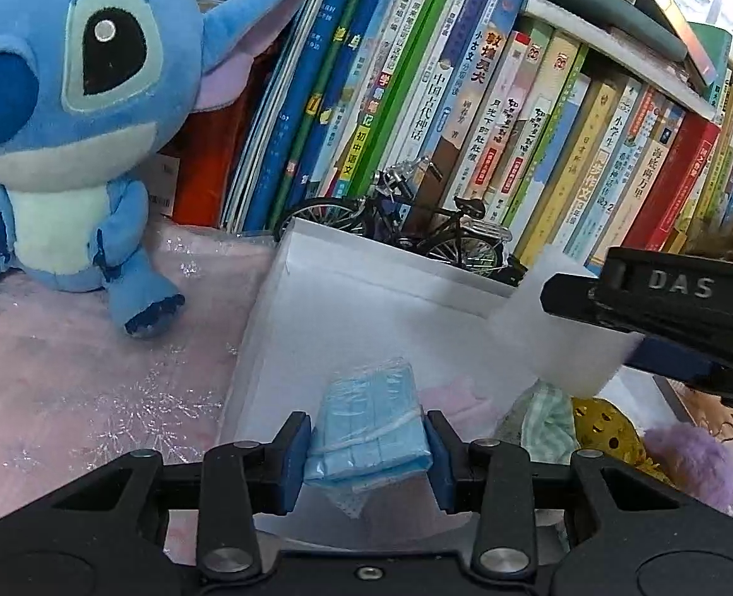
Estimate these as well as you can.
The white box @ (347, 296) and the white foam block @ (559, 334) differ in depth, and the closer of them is the white foam block.
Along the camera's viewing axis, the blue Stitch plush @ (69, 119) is 14 cm out.
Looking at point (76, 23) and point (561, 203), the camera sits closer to point (76, 23).
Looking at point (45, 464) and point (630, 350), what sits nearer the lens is point (45, 464).
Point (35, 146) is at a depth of 15 cm.
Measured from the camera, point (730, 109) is 35 cm away.
